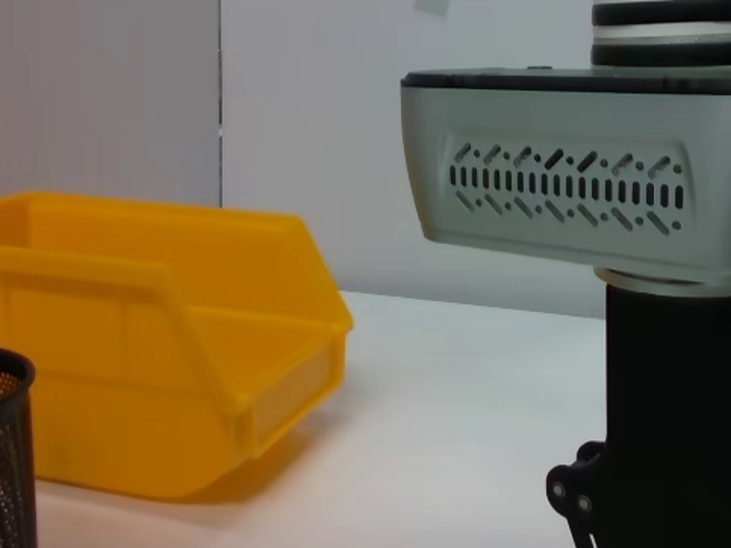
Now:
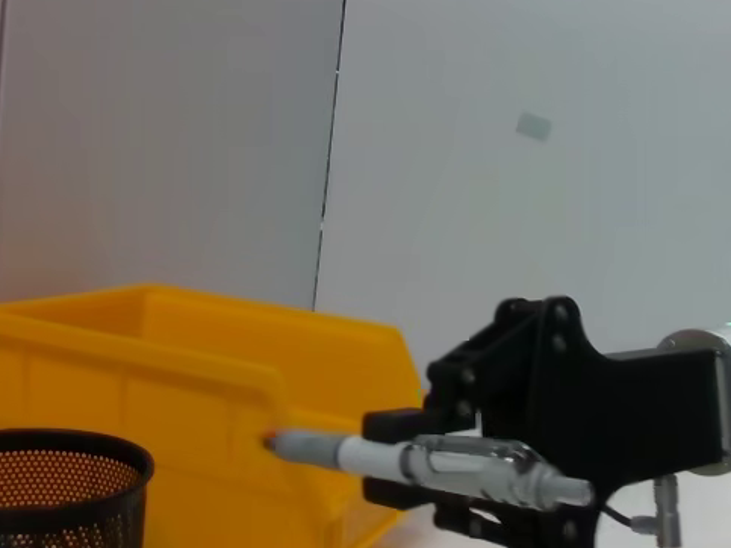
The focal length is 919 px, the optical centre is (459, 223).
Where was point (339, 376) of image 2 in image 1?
[243, 270]
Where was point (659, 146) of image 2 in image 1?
[559, 14]
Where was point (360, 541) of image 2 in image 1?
[275, 429]
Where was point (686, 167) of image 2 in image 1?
[588, 34]
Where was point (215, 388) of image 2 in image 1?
[104, 290]
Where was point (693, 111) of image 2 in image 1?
out of view
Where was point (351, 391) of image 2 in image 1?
[257, 284]
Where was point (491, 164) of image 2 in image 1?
[390, 44]
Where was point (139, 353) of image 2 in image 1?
[19, 261]
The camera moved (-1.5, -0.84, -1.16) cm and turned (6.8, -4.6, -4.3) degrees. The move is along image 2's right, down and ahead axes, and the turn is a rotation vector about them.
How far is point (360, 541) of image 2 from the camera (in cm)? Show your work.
In image 1: (275, 429)
Lens distortion: small
Without the rotation = (275, 429) rotated by (-6.8, 4.6, 4.3) degrees = (327, 531)
Disparity in x = 327 - 360 = -33 px
Pixels from centre = 327 - 459 = -132 px
Depth = (focal length * move right - pixels from centre * move ahead) / disparity = (919 * (-1.5) - (-132) * (-1.16)) / (-33) = (-1378.5 - 153.12) / (-33) = -1531.62 / (-33) = 46.4 cm
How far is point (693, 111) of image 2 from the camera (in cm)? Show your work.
In image 1: out of view, so can't triangulate
Depth by eye ~ 79.5 cm
